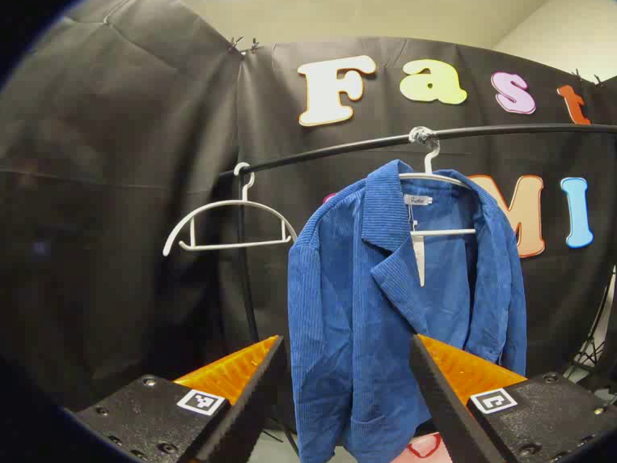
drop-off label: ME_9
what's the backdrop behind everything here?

a black sheet or curtain

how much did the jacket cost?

can't tell from the photo

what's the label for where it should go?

the drop-off label is ME_9.

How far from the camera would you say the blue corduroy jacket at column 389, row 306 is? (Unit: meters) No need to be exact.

0.29

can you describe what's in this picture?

a blue corduroy jacket and an empty white hanger hang from a black rail in front of a black backdrop with colourful letters, with orange-padded gripper fingers reaching in from below.

